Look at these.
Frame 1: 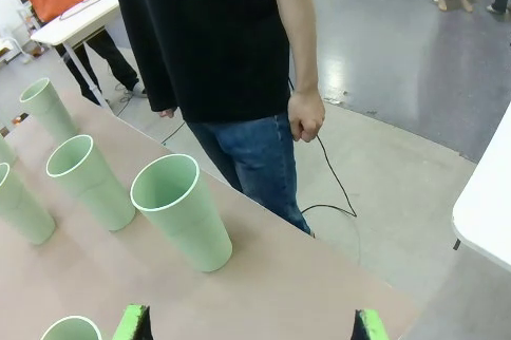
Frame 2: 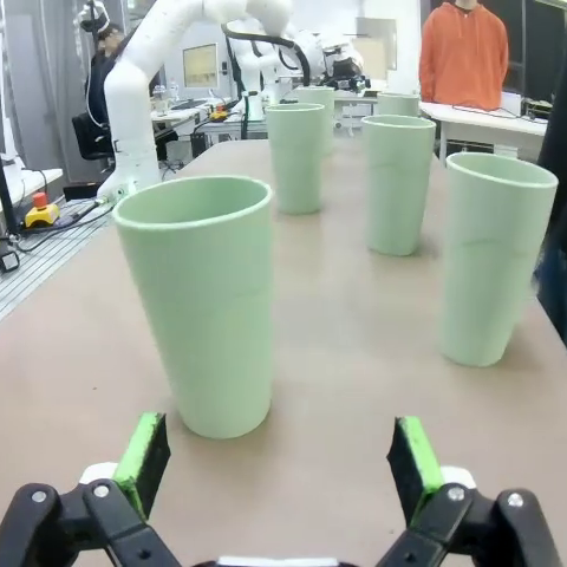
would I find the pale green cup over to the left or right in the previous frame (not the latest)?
Left
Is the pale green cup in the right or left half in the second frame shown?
Left
